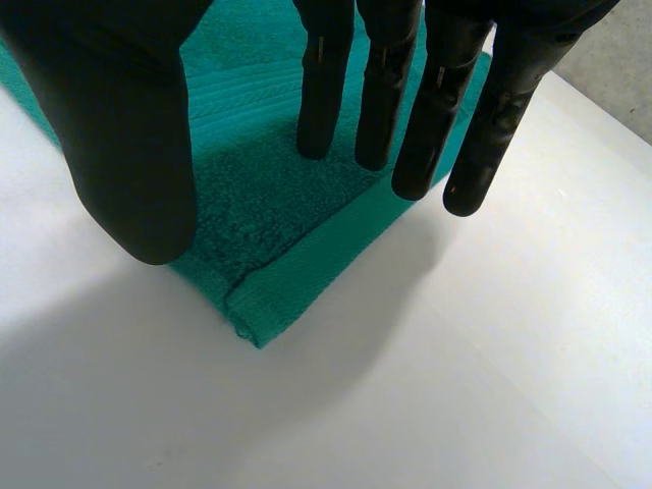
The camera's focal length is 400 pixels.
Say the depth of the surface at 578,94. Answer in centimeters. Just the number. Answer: 52.1
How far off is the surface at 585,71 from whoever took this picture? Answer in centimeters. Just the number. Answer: 52.8
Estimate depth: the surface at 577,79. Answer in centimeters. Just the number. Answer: 53.7
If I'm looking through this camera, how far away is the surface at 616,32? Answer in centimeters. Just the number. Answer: 49.5
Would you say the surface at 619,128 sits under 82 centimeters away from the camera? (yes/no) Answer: yes
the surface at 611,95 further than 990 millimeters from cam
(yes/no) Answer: no
